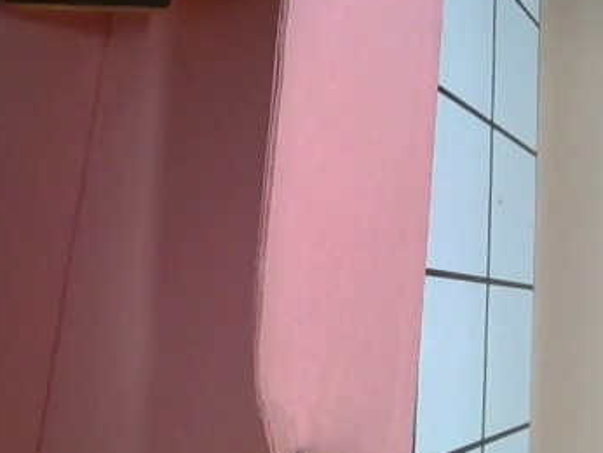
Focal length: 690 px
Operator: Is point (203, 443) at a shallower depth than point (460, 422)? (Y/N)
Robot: Y
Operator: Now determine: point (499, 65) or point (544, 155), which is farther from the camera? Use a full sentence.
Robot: As for point (499, 65) and point (544, 155), the farther away is point (544, 155).
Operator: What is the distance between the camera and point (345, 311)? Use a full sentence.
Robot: Measured from the camera, point (345, 311) is 0.102 m away.
